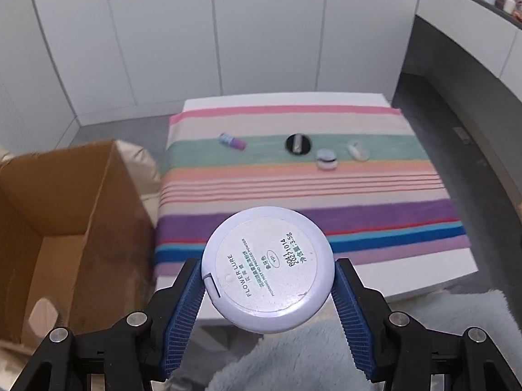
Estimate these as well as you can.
- Measured side to side, is the white round compact larger than 80 millimeters?
- no
- I need to know which is nearer the camera, the cardboard box located at (58,226) or the white round compact. Tell me briefly.
- Should be the white round compact.
